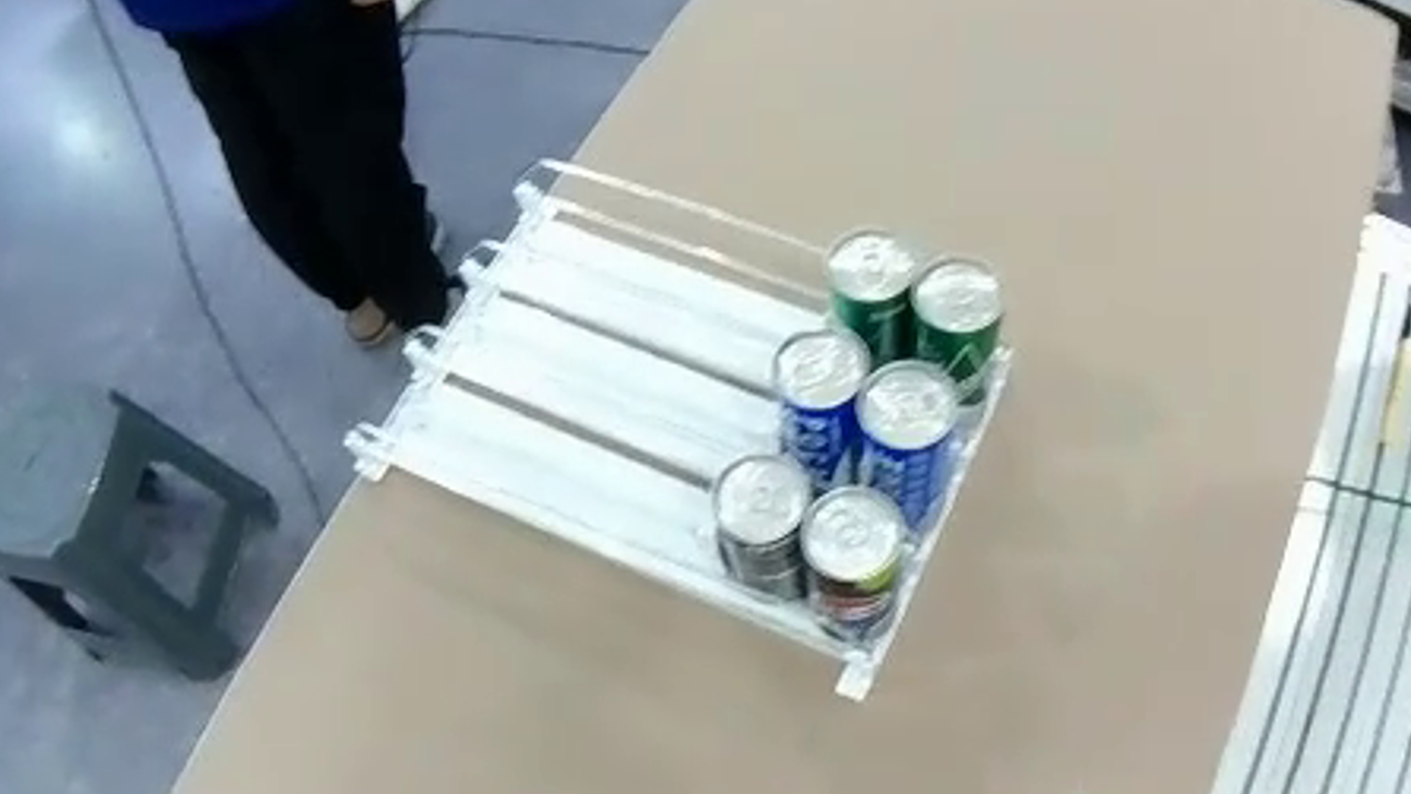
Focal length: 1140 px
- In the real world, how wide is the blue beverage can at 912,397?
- 4.7 centimetres
